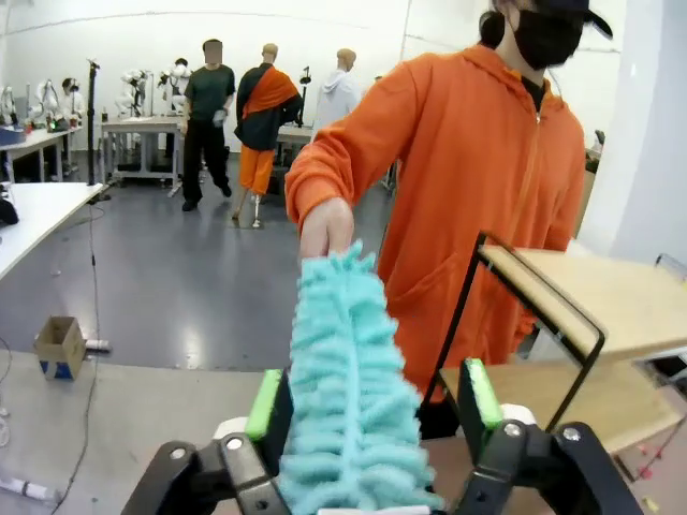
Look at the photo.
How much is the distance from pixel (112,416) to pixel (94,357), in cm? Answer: The distance is about 47.4 cm.
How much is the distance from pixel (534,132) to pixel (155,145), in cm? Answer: The distance is about 534.5 cm.
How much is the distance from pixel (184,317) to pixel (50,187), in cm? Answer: The distance is about 117.5 cm.
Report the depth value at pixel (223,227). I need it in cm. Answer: Estimated at 364.3 cm.
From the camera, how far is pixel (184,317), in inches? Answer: Its depth is about 90.8 in.
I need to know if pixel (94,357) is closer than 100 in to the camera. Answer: Yep.
